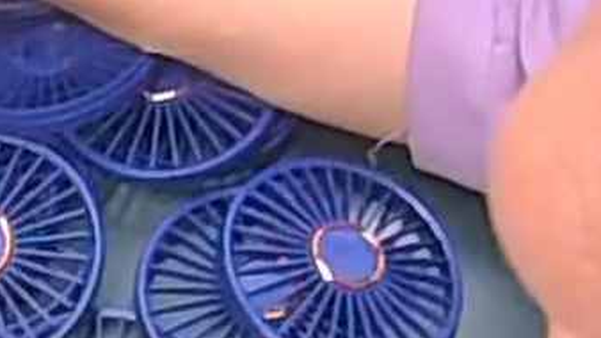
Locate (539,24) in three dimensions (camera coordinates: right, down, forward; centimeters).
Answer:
(8.1, -4.9, 46.3)

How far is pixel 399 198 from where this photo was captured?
50.7 cm

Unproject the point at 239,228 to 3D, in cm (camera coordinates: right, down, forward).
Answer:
(-2.2, 2.1, 48.0)

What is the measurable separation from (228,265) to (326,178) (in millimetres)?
57

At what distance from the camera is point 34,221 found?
466 millimetres

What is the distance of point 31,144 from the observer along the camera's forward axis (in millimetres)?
476

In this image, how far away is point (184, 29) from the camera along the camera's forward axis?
470 millimetres

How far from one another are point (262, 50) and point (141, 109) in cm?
5.2

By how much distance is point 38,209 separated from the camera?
468 mm

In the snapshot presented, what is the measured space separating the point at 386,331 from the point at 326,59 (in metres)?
0.097

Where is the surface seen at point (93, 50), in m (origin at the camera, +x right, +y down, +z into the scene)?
(-0.077, -0.044, 0.491)

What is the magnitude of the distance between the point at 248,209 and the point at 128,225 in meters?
0.053

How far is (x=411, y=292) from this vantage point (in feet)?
1.595

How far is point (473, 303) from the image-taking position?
497 mm

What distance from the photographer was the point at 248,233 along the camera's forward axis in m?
0.480

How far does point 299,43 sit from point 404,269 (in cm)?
9.0

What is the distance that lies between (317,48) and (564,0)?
0.085m

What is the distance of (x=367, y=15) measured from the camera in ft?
1.557
